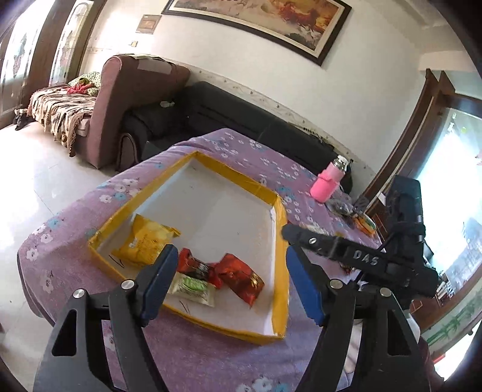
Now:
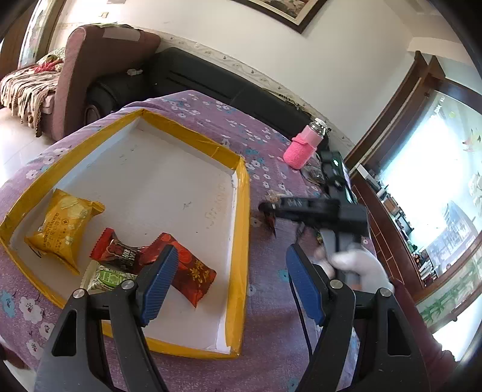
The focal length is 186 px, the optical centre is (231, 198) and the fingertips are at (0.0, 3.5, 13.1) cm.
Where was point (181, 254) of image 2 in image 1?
[244, 268]
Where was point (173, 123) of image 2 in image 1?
[223, 165]
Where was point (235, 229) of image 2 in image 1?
[276, 252]
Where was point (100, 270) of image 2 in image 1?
[184, 278]
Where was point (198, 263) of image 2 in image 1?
[255, 276]
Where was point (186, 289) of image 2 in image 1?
[245, 293]
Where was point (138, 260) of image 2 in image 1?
[210, 272]
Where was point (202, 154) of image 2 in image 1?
[246, 192]
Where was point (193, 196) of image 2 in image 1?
[242, 226]
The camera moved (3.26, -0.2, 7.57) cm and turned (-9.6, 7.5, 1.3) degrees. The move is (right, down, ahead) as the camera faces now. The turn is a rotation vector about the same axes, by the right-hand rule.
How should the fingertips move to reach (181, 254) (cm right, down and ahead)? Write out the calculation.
In image 1: (244, 268)
Lens distortion: too large to triangulate
Depth ~ 16.2 cm
Right of the camera ~ -4.6 cm
Down from the camera ~ 5.2 cm
From the fingertips = (right, down, depth) - fingertips = (-4.6, 5.2, 16.2) - (0.0, 3.5, 13.1) = (-4.6, 1.7, 3.1) cm
Is that point where the fingertips would close? no
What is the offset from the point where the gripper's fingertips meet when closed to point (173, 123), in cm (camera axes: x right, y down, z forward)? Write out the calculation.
In image 1: (223, 165)
Lens distortion: too large to triangulate
Depth ~ 30.9 cm
Right of the camera ~ -10.7 cm
Down from the camera ~ -13.7 cm
From the fingertips = (right, down, depth) - fingertips = (-10.7, -13.7, 30.9) - (0.0, 3.5, 13.1) = (-10.7, -17.2, 17.8) cm
Is that point where the fingertips would close? no
